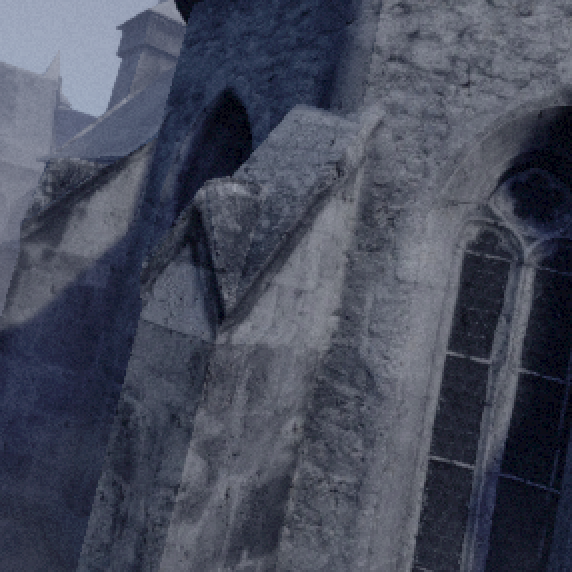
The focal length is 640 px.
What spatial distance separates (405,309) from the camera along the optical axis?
13.2 feet

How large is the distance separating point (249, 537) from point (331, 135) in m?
2.37

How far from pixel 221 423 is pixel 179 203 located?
2.90 m

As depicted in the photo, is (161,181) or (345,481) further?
(161,181)

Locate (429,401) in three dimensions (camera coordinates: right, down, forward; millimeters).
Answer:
(868, 674, 4383)

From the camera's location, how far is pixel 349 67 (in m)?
4.14

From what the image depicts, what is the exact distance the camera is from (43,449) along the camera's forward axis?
622 cm

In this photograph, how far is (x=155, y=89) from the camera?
26914 mm

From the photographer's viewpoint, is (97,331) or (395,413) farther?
(97,331)

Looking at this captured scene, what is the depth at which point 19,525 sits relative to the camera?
6.15m

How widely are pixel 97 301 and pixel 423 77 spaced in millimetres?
3776

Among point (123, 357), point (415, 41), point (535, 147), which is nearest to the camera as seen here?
point (415, 41)

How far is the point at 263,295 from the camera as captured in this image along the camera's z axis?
3.37 metres

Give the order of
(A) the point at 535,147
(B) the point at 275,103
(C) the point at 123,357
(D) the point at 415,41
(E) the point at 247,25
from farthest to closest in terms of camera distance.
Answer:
(C) the point at 123,357
(E) the point at 247,25
(B) the point at 275,103
(A) the point at 535,147
(D) the point at 415,41

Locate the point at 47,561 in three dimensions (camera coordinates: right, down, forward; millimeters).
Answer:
(-2112, 2334, 5878)

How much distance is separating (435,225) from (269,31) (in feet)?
6.92

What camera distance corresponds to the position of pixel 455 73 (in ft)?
13.0

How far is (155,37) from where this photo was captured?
28493mm

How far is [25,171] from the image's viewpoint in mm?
34703

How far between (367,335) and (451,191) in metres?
1.02

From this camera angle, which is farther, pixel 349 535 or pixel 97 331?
pixel 97 331

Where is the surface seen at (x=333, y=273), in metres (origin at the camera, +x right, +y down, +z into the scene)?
(0.27, -0.11, 4.03)

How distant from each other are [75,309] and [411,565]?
11.8 feet
